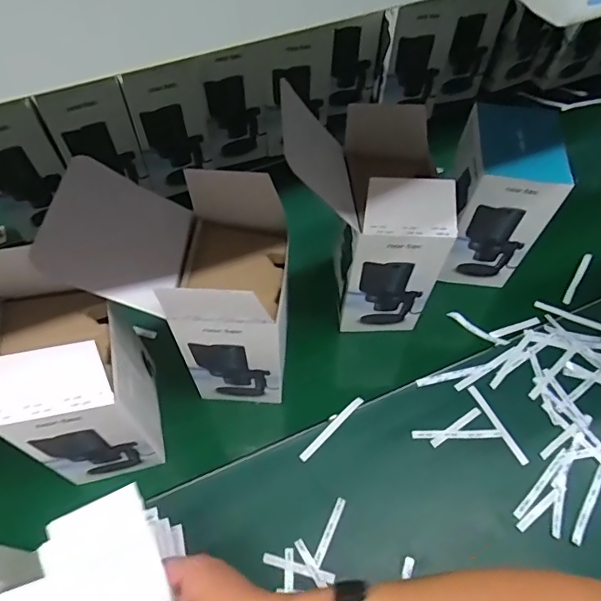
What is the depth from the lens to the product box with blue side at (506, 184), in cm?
73.5
